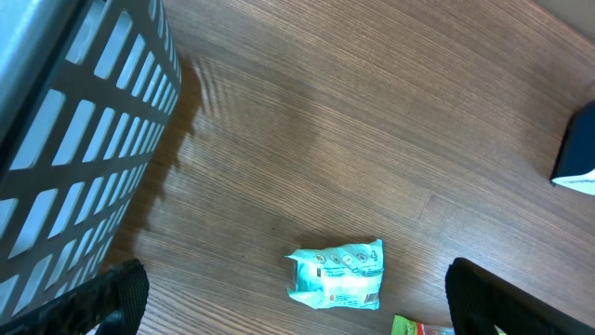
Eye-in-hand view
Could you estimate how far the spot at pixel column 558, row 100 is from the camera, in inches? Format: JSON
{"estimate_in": 15.7}
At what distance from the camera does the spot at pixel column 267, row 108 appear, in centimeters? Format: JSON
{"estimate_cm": 33.4}
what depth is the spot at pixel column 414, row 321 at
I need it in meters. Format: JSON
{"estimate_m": 0.376}
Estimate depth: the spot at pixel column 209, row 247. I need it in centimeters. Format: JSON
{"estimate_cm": 33.0}
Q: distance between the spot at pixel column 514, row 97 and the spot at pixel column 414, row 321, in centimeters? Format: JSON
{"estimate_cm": 31.5}
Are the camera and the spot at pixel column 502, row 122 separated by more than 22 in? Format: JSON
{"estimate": false}
